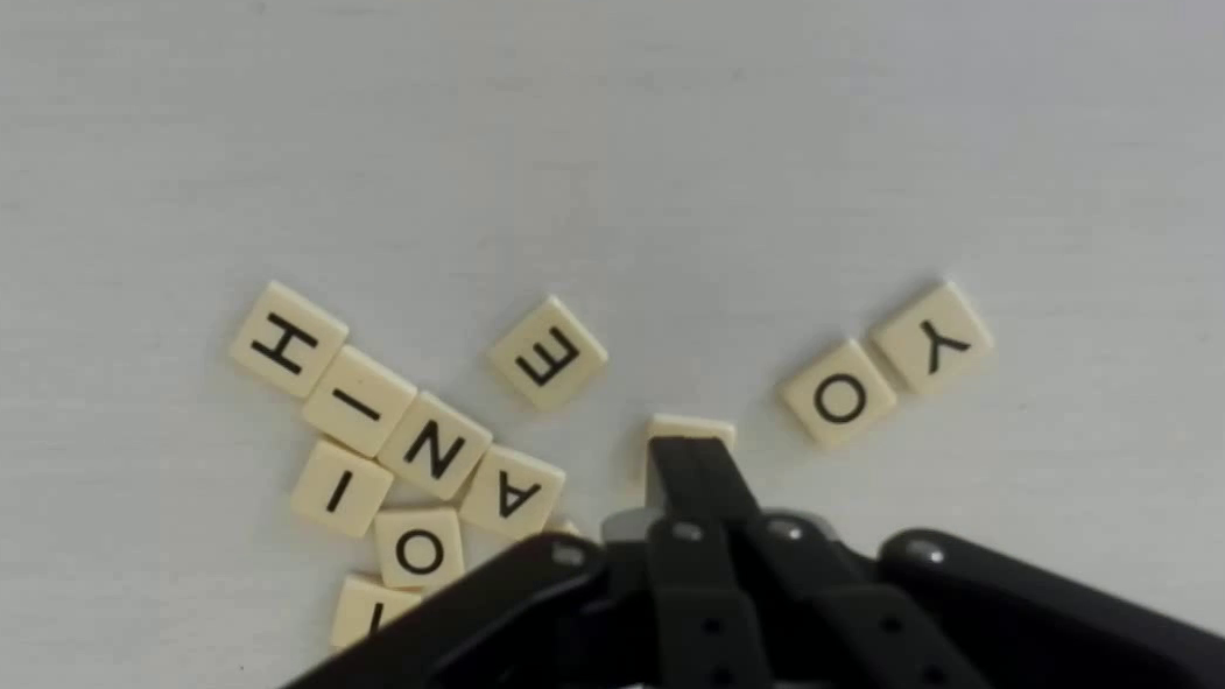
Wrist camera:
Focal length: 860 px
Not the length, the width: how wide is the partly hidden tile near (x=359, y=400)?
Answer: 0.018 meters
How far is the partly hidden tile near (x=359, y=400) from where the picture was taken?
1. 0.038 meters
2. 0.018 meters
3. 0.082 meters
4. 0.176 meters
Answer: 4
